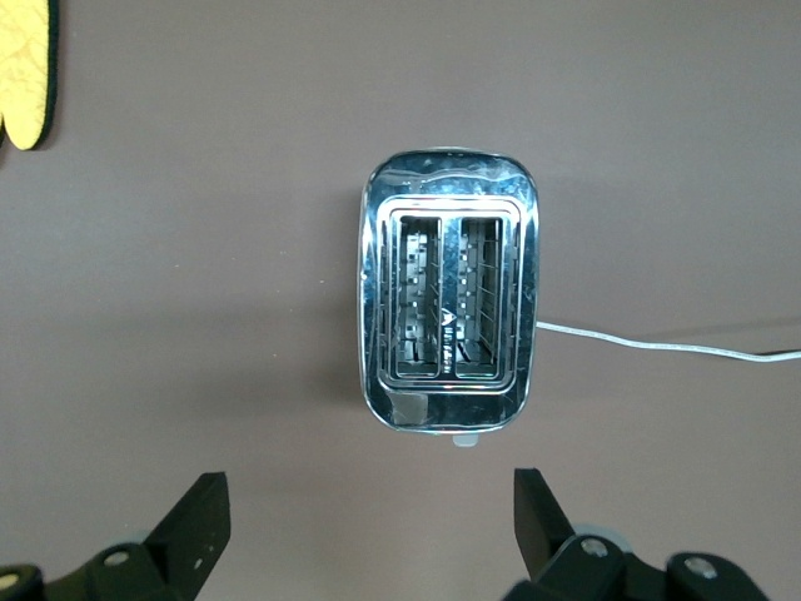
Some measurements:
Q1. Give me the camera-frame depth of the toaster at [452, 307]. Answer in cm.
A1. I'd say 41 cm.

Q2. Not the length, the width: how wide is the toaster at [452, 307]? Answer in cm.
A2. Something like 15 cm.

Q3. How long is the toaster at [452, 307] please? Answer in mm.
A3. 246 mm.

